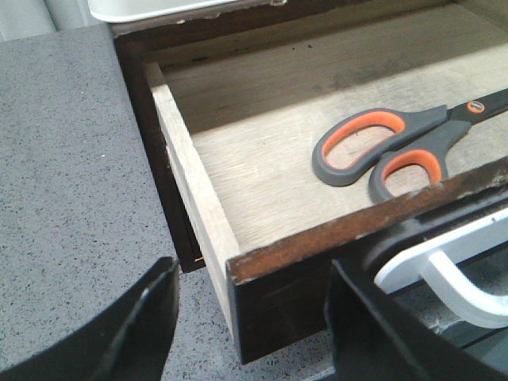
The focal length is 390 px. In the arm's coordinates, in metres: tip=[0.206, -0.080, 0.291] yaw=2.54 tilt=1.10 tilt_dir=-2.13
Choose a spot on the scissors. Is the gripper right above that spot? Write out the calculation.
Scissors: pixel (397, 143)
Spot straight below the gripper: (253, 285)
Error right in the image: about 0.087 m
Error up in the image: about 0.128 m
Image right, in the arm's axes = (cos(yaw), sin(yaw)) = (cos(2.54), sin(2.54)) = (-0.824, 0.566)
Image up, in the arm's axes = (-sin(yaw), cos(yaw)) = (-0.566, -0.824)
Move = error right * image right + error up * image up = 0.087 * (-0.824, 0.566) + 0.128 * (-0.566, -0.824) = (-0.144, -0.056) m
New position = tip + move = (0.206, -0.080) + (-0.144, -0.056) = (0.062, -0.136) m
Distance to move = sqrt((-0.144)^2 + (-0.056)^2) = 0.155 m
Lined up (within 0.02 m)? 0.155 >= 0.02, so no
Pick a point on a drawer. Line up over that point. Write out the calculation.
Drawer: pixel (349, 228)
Spot straight below the gripper: (253, 285)
Error right in the image: about 0.029 m
Error up in the image: about 0.013 m
Image right, in the arm's axes = (cos(yaw), sin(yaw)) = (cos(2.54), sin(2.54)) = (-0.824, 0.566)
Image up, in the arm's axes = (-sin(yaw), cos(yaw)) = (-0.566, -0.824)
Move = error right * image right + error up * image up = 0.029 * (-0.824, 0.566) + 0.013 * (-0.566, -0.824) = (-0.031, 0.006) m
New position = tip + move = (0.206, -0.080) + (-0.031, 0.006) = (0.175, -0.074) m
Distance to move = sqrt((-0.031)^2 + 0.006^2) = 0.032 m
Lined up before the move (within 0.02 m)? 0.032 >= 0.02, so no
